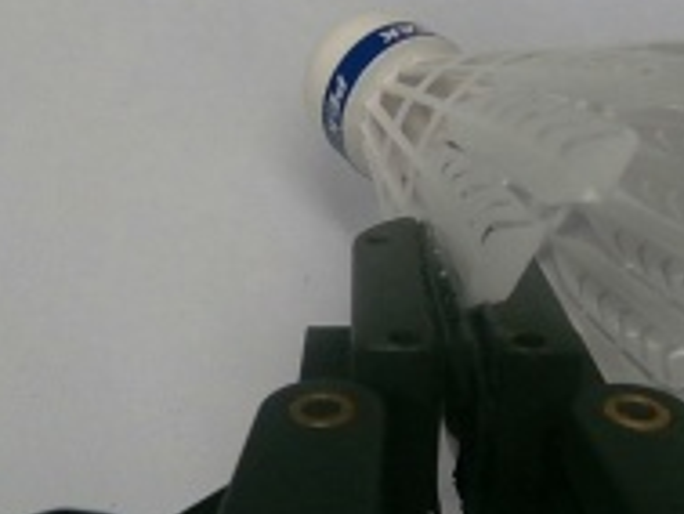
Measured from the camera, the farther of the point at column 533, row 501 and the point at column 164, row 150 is the point at column 164, row 150.
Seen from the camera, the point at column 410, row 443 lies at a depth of 3.2 inches.
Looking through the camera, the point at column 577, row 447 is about 2.7 inches away.
